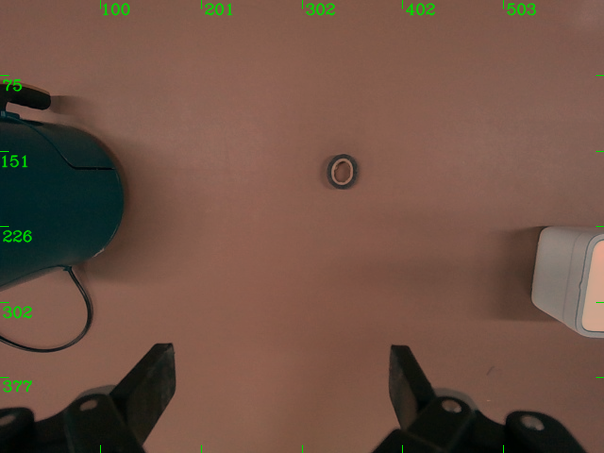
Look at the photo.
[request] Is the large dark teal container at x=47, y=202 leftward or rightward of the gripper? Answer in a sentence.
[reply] To grasp the large dark teal container at x=47, y=202, the jaws have to slide left.
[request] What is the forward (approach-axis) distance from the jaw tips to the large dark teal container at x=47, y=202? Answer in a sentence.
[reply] Moving straight along its axis, the tool tip reaches the level of the large dark teal container at x=47, y=202 after 27.2 centimetres.
